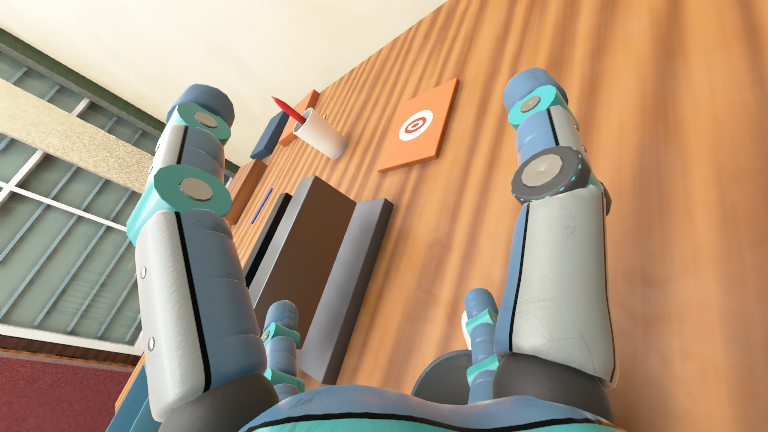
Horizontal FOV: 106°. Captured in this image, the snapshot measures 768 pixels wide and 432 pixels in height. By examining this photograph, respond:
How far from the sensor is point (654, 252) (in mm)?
211

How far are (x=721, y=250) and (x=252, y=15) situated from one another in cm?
121.1

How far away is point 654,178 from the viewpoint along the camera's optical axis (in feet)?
0.764

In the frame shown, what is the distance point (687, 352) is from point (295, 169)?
0.859 meters

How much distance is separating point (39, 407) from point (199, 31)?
201.8cm

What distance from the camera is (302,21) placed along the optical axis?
915 mm

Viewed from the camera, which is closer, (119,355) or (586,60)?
(586,60)

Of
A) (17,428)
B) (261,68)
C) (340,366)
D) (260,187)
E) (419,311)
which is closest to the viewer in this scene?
(419,311)

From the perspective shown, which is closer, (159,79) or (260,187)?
(260,187)

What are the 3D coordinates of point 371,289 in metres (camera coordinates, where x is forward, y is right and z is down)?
(0.399, -0.017, 0.101)

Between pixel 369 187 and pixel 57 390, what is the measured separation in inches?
86.07

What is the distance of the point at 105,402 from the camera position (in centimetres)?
164.2

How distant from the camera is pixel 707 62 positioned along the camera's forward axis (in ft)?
0.807

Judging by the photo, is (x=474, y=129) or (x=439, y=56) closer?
(x=474, y=129)

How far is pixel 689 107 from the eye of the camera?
24.0 centimetres

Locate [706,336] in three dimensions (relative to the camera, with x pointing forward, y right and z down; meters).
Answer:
(0.176, 0.196, 0.073)

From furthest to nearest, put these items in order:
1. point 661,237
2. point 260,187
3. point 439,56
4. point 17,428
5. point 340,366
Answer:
1. point 17,428
2. point 260,187
3. point 439,56
4. point 340,366
5. point 661,237

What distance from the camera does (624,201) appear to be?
240 millimetres

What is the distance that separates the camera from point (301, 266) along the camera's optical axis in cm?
34.8

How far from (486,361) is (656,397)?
0.155 meters

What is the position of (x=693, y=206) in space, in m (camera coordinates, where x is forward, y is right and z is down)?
(0.209, 0.223, -0.007)

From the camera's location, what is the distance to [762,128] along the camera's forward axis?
7.99 inches

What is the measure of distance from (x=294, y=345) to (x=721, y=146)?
0.320 m
